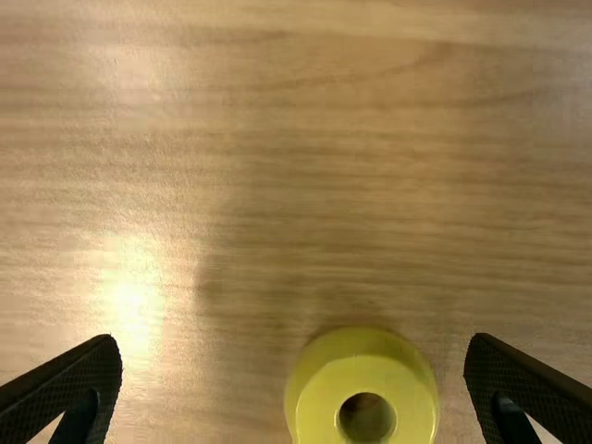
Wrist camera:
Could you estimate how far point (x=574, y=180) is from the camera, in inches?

~4.6 in

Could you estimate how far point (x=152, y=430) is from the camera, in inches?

~5.1 in

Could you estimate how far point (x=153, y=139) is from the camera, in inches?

~4.7 in

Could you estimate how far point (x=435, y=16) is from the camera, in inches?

~4.5 in

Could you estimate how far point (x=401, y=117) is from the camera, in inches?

~4.6 in

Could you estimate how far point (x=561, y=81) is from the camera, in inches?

~4.5 in

